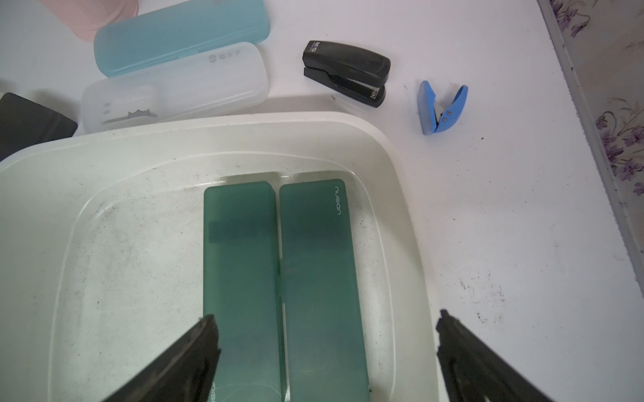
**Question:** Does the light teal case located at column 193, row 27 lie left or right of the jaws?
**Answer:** left

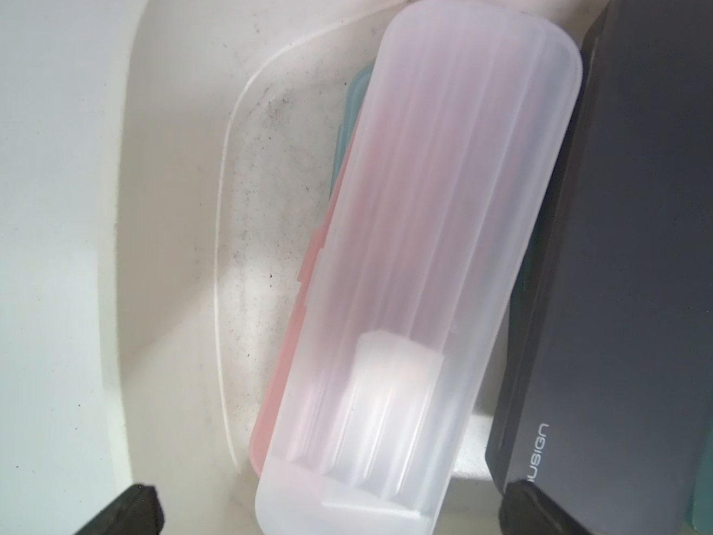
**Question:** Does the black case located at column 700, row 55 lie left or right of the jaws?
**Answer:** right

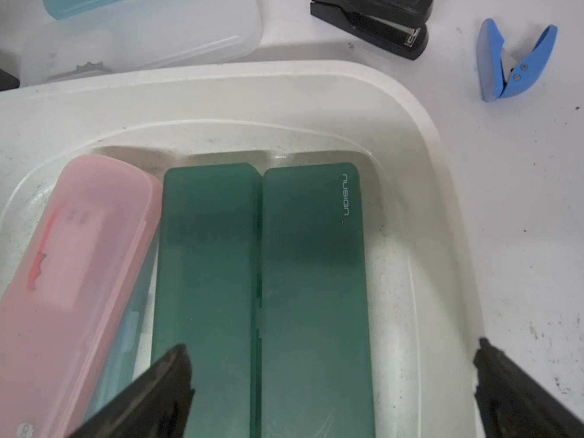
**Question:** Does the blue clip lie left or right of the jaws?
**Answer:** right

